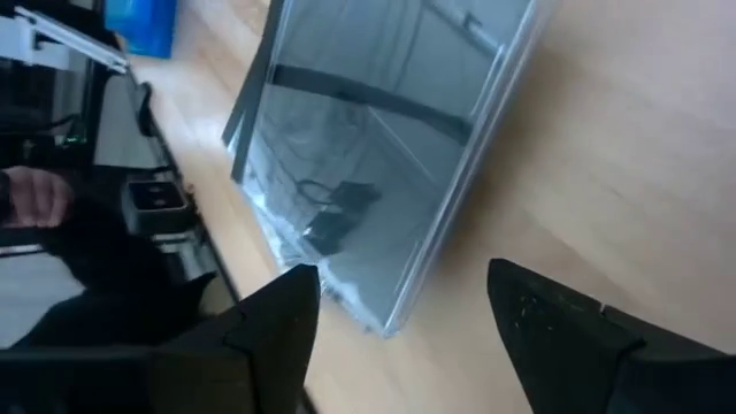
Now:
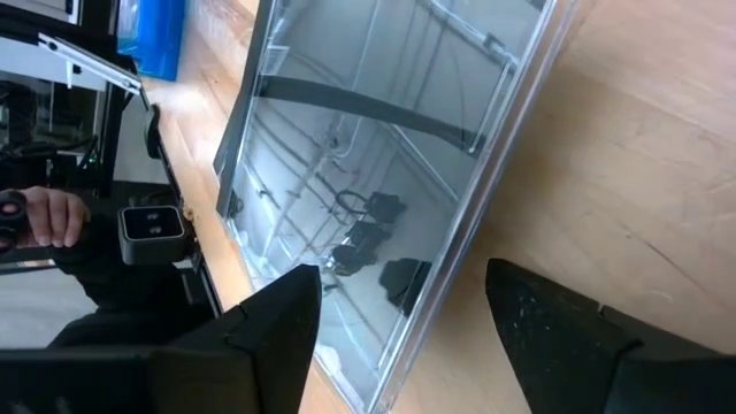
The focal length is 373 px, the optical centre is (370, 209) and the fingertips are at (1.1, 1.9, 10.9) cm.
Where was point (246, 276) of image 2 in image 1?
[258, 241]
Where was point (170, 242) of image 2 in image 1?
[174, 213]
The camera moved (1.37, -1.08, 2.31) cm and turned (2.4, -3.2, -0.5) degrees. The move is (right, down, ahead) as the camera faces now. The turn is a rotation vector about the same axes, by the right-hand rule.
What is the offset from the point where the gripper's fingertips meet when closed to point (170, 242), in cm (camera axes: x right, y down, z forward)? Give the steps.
Same point in image 1: (174, 213)
Lens distortion: small
Corrected for the turn = (174, 213) rotated by (-2.4, 3.2, 0.5) degrees = (200, 227)
Shift in x = 200 − 170 = 30 px
Pixels from centre = 200 − 370 = -170 px
Depth = (focal length × move right − pixels from centre × move ahead) ÷ shift = (373 × 1.37 − (-170) × 2.31) ÷ 30 = (511.01 − (-392.7)) ÷ 30 = 903.71 ÷ 30 = 30.1 cm
Right of the camera ≈ -16.3 cm
Down from the camera ≈ 2.6 cm
Offset = (right, down, depth) − fingertips = (-16.3, 2.6, 30.1) − (1.1, 1.9, 10.9) = (-17.4, 0.7, 19.2) cm
Between the fingers? no
